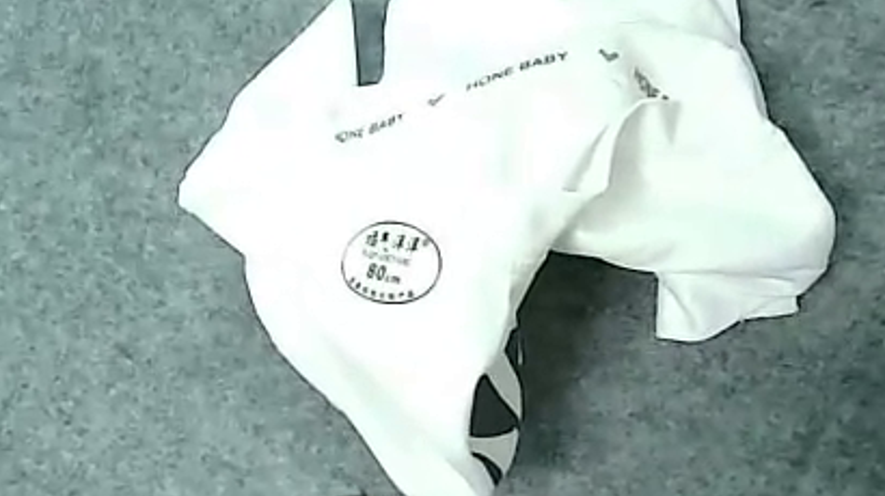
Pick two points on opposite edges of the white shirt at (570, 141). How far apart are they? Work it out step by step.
Physical span: about 17.0 cm
Endpoints: (266, 329), (742, 36)
Apparent span = sqrt((742 - 266)^2 + (329 - 36)^2) = 559 px
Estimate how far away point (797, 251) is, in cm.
26.7
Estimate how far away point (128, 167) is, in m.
0.353
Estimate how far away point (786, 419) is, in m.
0.291
